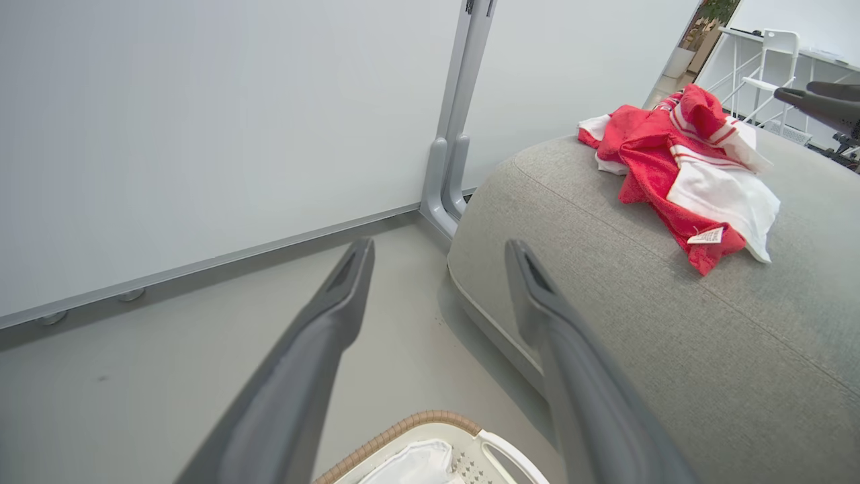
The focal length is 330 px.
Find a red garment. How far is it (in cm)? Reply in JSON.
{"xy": [643, 133], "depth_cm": 35.8}
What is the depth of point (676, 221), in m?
0.327
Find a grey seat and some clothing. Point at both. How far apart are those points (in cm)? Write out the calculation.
Grey seat: pixel (733, 341), depth ≈ 28.7 cm
Clothing: pixel (682, 148), depth ≈ 32.4 cm
Gap across the image ≈ 18.9 cm
Depth gap = 32.4 - 28.7 = 3.7 cm
Distance = √(gap across the image² + depth gap²) = √(18.9² + 3.7²) = 19.3 cm
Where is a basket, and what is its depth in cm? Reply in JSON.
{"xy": [443, 425], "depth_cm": 35.6}
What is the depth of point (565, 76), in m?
0.801
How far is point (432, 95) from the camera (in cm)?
61.4
